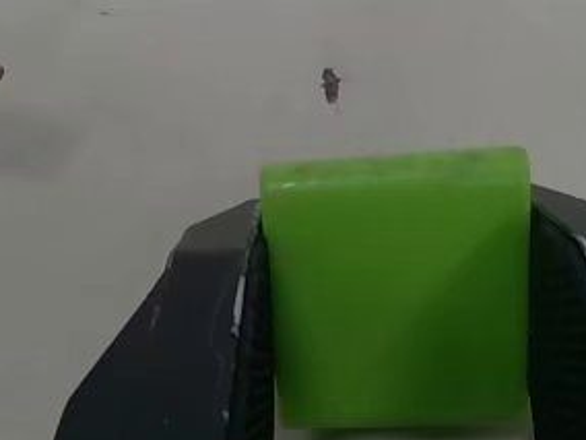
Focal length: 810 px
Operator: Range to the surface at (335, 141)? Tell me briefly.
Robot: Maybe 12.0 centimetres.
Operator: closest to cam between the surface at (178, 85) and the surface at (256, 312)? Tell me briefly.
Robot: It's the surface at (256, 312).
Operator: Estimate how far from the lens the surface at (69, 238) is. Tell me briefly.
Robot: Estimated at 11.6 centimetres.
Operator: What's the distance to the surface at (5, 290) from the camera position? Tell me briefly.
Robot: Maybe 11.2 centimetres.
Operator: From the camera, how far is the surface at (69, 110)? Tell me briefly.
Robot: 13.0 centimetres, roughly.
